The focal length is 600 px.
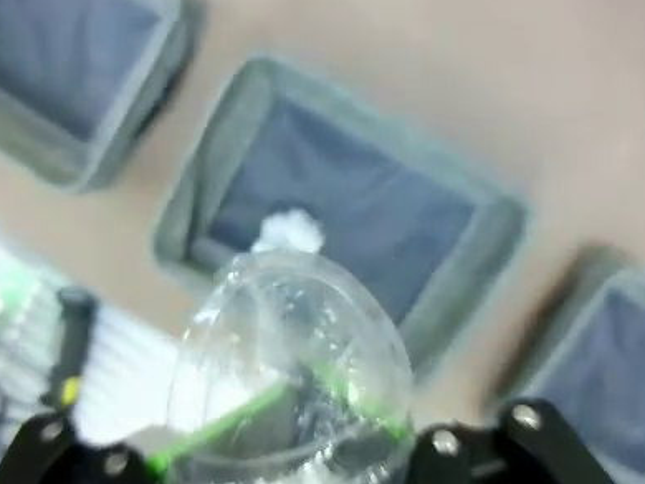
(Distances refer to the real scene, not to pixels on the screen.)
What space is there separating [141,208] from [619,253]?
476 mm

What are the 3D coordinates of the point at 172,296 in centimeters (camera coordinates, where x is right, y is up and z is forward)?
(-15.3, -5.7, 61.0)

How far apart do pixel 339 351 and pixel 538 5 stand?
516mm

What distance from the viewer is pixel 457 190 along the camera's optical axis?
0.556 metres

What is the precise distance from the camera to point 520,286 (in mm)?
578

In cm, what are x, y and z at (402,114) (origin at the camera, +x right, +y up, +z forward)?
(7.6, 11.8, 55.5)

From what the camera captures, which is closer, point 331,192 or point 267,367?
point 267,367

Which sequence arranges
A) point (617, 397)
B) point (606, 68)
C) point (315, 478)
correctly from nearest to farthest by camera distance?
point (315, 478)
point (606, 68)
point (617, 397)

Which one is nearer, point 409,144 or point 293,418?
point 293,418

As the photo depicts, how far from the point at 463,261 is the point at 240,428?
1.583 ft

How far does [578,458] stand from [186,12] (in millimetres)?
490

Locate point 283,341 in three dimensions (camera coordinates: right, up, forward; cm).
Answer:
(-0.8, -2.0, 12.0)

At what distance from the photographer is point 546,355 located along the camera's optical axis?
20.41 inches

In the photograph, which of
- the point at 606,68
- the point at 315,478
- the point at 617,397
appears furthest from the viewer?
the point at 617,397

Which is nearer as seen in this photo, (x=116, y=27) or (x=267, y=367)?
(x=267, y=367)

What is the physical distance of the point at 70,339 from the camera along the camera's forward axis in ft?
2.466

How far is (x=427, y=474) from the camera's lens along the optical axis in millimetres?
99

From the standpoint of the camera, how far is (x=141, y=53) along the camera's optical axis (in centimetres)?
55.6

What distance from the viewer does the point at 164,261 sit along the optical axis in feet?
1.736

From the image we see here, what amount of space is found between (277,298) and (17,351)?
2.613 ft

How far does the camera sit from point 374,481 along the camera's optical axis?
104 millimetres

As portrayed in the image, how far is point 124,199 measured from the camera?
59.4 cm

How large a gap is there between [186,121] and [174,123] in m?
0.012
